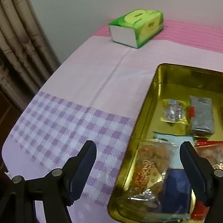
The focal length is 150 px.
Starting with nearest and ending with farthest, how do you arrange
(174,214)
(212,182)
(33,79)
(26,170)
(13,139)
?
(212,182) < (174,214) < (26,170) < (13,139) < (33,79)

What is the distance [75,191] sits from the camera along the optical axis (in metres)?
0.073

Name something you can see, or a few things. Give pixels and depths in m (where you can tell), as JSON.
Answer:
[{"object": "green tissue pack", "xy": [137, 27], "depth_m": 0.305}, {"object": "dark blue packet", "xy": [177, 191], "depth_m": 0.145}, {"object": "red-edged clear packet", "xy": [216, 155]}]

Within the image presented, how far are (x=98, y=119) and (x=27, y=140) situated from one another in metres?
0.164

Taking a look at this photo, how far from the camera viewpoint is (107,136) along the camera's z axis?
230mm

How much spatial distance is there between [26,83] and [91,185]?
2.748 feet

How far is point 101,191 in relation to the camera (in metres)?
0.185

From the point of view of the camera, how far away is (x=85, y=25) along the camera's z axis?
603mm

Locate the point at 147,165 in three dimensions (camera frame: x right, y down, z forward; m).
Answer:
(0.040, 0.063, 0.160)

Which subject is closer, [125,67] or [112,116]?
[112,116]

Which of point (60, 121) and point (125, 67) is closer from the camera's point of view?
point (60, 121)

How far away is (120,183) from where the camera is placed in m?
0.151

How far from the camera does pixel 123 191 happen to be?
6.14 inches

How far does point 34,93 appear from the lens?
87.9 centimetres

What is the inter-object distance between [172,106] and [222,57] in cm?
21.8

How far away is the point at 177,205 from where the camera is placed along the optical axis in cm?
13.5

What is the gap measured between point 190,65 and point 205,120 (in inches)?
6.10

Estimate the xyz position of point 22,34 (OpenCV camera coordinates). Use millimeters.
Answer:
(-546, -427, 672)
